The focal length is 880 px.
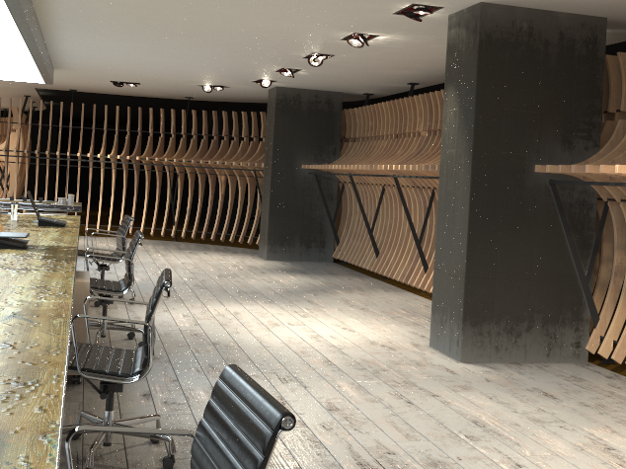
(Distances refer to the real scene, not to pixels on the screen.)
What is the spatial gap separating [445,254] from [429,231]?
151 inches

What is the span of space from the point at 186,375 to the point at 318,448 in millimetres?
1660

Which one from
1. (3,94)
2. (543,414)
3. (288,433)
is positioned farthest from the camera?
(3,94)

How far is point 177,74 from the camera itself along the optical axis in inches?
514

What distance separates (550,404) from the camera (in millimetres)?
5599

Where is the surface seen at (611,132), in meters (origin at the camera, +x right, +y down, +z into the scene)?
(2.48, -0.84, 7.14)

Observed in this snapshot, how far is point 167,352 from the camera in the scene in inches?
258

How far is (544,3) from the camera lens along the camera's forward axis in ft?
21.3

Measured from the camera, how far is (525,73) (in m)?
6.73

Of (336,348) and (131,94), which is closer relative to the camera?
(336,348)

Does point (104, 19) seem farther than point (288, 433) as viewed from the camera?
Yes

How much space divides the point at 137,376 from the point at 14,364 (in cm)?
131

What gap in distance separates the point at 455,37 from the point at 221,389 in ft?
17.8

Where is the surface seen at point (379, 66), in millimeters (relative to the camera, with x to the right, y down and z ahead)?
(825, -2079, 10714)

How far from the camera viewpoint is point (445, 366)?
259 inches

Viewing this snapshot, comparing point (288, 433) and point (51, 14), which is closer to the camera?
point (288, 433)

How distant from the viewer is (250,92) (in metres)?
15.2

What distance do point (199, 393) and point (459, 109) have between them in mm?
3088

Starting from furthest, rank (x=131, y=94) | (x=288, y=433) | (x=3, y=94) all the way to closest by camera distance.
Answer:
(x=3, y=94) > (x=131, y=94) > (x=288, y=433)

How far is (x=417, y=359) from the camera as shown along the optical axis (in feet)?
22.2

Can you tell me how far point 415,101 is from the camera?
11513 mm

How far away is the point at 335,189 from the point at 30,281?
1004cm

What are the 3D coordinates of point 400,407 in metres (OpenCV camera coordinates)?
(0.53, 1.04, 5.34)
